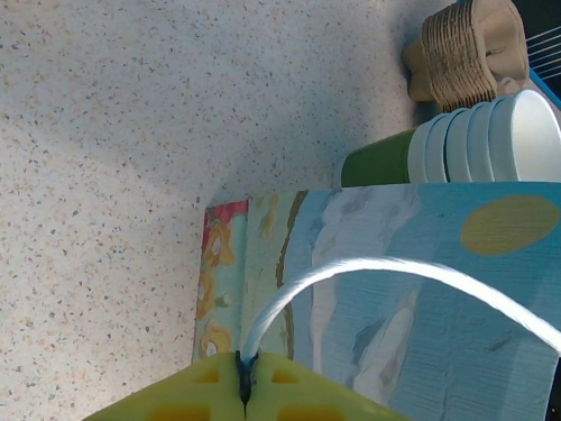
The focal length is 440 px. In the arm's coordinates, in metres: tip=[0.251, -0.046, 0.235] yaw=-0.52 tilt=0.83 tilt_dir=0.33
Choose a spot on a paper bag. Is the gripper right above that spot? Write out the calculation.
Paper bag: at (408, 331)
Going straight down, the gripper lands at: (39, 305)
Error right in the picture ≈ 0.095 m
Error up in the picture ≈ 0.000 m
Picture right, in the arm's axes = (cos(yaw), sin(yaw)) = (cos(-0.52), sin(-0.52)) = (0.868, -0.497)
Picture up, in the arm's axes = (-sin(yaw), cos(yaw)) = (0.497, 0.868)
Move = error right · picture right + error up · picture up = 0.095 · (0.868, -0.497) + 0.000 · (0.497, 0.868) = (0.082, -0.047) m
New position = tip + move = (0.251, -0.046) + (0.082, -0.047) = (0.333, -0.093) m
Distance to move = √(0.082² + (-0.047)²) = 0.095 m
Lined up (within 0.02 m)? 0.095 ≥ 0.02, so no
